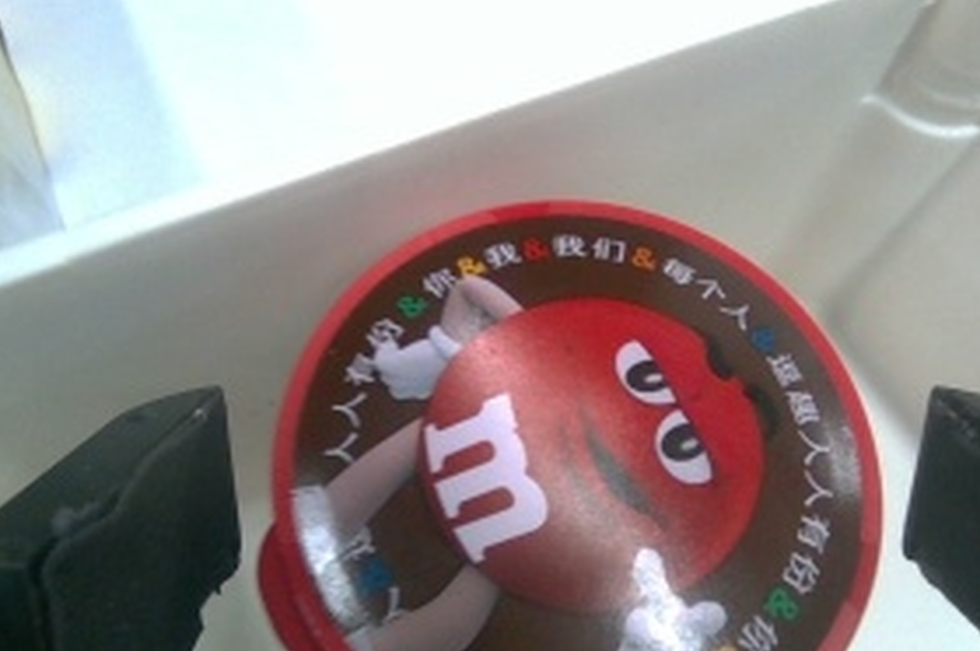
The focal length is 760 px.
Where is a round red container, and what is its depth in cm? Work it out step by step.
Pixel: (572, 551)
Edge pixels: (290, 400), (864, 591)
Apparent size = √((864 - 290)² + (591 - 400)²) = 605 px
Physical size ≈ 6.1 cm
Distance from the camera = focal length · physical size / apparent size = 760 · 6.1 / 605 = 7.7 cm
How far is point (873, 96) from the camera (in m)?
0.128
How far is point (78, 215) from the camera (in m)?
0.178
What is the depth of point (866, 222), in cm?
14.9
